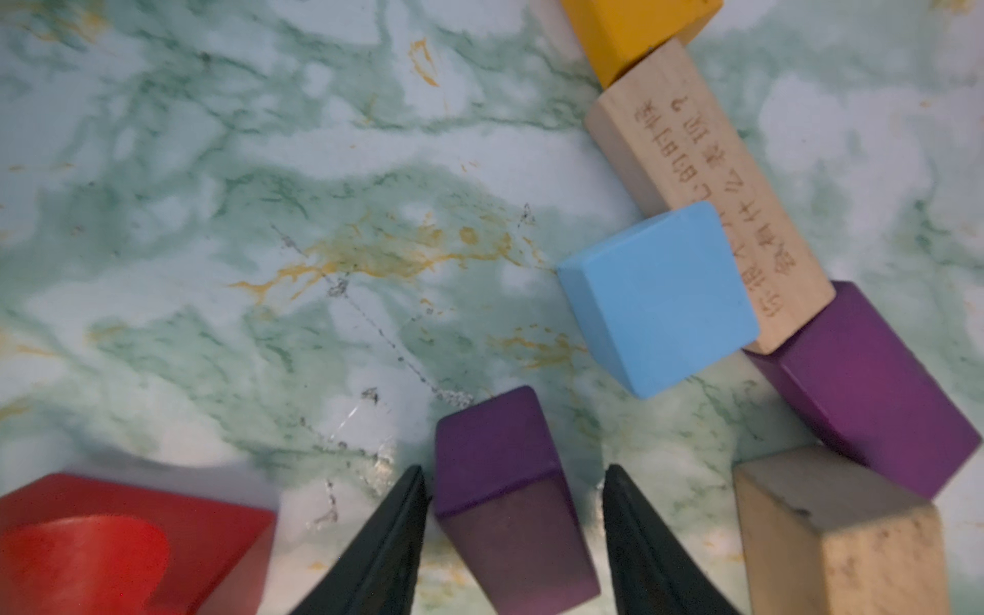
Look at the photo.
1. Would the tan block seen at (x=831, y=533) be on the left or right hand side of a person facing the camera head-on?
Left
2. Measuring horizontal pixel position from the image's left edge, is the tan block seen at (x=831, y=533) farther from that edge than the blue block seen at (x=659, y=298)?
Yes
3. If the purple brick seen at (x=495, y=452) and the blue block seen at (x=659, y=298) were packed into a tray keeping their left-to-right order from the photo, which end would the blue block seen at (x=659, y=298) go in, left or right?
Right
